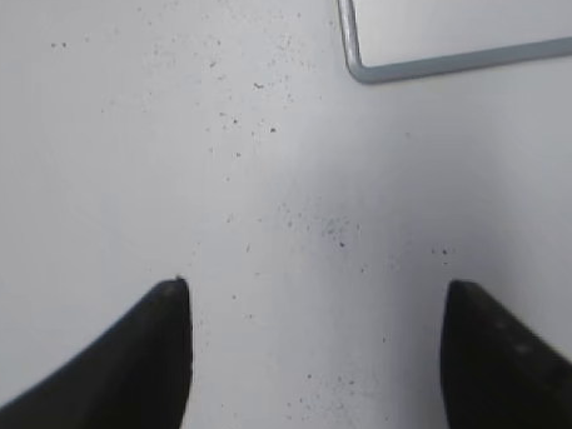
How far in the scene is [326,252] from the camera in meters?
0.34

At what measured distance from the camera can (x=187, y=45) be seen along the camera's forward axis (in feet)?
1.07

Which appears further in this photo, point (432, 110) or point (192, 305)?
point (192, 305)

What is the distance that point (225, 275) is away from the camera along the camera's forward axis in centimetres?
34.3

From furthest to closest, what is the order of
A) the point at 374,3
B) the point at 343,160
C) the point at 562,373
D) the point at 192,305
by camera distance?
the point at 192,305, the point at 343,160, the point at 374,3, the point at 562,373

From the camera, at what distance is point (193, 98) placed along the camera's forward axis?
0.33 meters

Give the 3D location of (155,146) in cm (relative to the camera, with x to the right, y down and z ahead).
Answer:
(-7.1, -3.7, 33.6)

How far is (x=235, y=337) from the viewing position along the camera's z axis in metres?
0.35

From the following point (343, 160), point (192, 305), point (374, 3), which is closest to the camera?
point (374, 3)

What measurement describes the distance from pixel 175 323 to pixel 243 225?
220mm

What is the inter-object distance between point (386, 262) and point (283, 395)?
0.309ft

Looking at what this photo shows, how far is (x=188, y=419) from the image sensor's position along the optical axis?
14.11 inches

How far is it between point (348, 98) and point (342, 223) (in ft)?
0.22

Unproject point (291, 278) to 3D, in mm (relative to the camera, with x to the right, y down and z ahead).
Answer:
(3, 35, 340)

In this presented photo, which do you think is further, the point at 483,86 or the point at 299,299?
the point at 299,299

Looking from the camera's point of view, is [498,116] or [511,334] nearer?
[511,334]

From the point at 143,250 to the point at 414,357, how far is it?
159 mm

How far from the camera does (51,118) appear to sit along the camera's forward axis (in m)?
0.34

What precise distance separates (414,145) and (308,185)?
0.198 feet

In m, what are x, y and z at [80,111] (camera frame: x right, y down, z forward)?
(-0.112, -0.056, 0.337)

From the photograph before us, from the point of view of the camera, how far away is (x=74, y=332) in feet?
1.17

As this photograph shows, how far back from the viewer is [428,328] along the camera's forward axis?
33.6 centimetres

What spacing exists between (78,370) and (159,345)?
0.02 m
